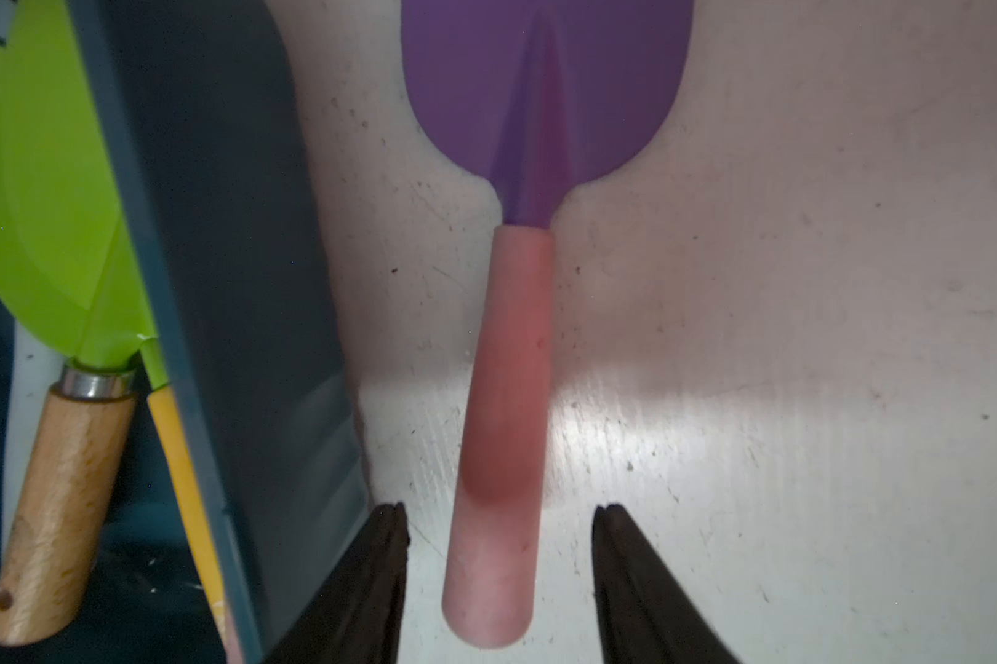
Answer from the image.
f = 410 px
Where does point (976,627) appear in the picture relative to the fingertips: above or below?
In the picture, point (976,627) is below the fingertips.

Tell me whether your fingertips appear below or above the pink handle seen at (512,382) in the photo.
The fingertips appear below the pink handle seen at (512,382) in the photo.

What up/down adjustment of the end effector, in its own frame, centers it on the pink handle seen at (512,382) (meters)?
The up/down move of the end effector in its own frame that lines it up with the pink handle seen at (512,382) is 0.022 meters up.

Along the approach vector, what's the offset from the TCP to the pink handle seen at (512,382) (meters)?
The pink handle seen at (512,382) is 0.023 meters ahead.

